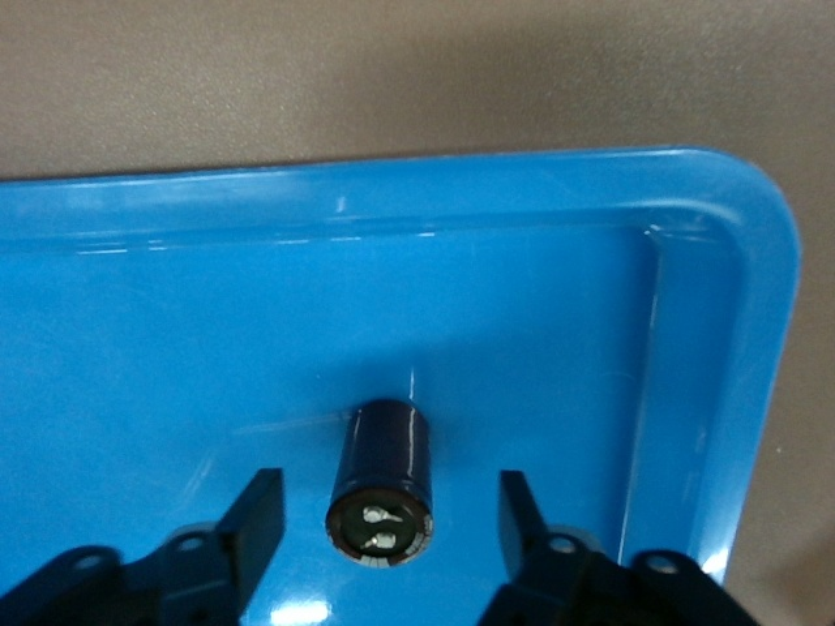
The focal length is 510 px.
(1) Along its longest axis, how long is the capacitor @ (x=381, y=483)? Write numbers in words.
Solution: five centimetres
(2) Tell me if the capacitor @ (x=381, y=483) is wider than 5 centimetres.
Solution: no
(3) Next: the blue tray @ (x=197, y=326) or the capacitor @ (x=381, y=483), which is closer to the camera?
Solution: the capacitor
